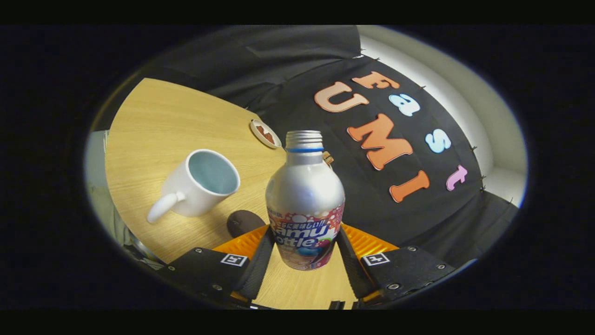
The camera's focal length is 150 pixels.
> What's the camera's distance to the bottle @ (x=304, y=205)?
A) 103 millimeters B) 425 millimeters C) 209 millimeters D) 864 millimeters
A
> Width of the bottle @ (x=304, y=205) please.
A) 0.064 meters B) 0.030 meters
A
